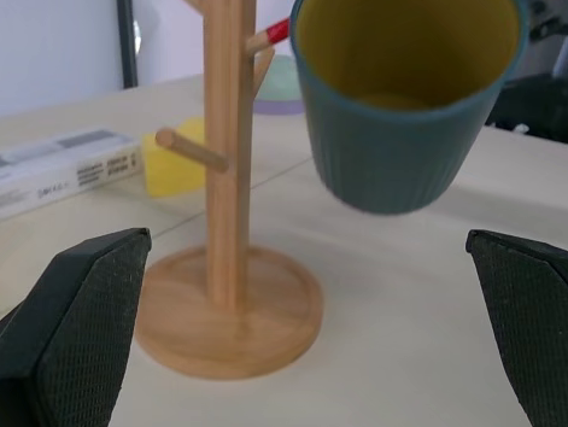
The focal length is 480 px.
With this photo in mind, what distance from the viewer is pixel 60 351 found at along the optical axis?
6.2 centimetres

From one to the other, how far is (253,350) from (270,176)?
266 millimetres

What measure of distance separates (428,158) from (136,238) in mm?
123

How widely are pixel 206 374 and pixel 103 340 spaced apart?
203 mm

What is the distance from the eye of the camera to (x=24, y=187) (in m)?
0.401

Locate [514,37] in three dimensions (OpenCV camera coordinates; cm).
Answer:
(8.0, -6.1, 16.7)

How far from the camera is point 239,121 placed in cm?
24.3

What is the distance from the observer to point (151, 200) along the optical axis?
440 millimetres

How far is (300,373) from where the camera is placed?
0.278 meters

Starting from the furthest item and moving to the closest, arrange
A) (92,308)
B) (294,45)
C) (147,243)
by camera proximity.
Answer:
1. (294,45)
2. (147,243)
3. (92,308)

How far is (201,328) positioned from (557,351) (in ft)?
0.750

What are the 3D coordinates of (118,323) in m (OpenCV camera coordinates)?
(-0.029, 0.019, 0.082)

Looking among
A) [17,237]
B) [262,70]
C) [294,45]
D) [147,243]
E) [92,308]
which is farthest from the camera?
[17,237]

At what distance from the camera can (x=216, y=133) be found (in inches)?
9.83

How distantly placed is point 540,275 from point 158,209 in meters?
0.380

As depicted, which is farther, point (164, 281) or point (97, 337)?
point (164, 281)

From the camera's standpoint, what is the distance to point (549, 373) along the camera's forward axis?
0.075 metres

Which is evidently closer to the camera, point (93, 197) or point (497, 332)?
point (497, 332)

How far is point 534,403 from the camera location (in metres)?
0.078

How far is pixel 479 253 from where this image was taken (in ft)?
0.342

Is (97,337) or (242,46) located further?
(242,46)

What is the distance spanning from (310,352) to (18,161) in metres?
0.320

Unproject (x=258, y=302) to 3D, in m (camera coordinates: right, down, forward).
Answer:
(-0.016, 0.056, 0.303)
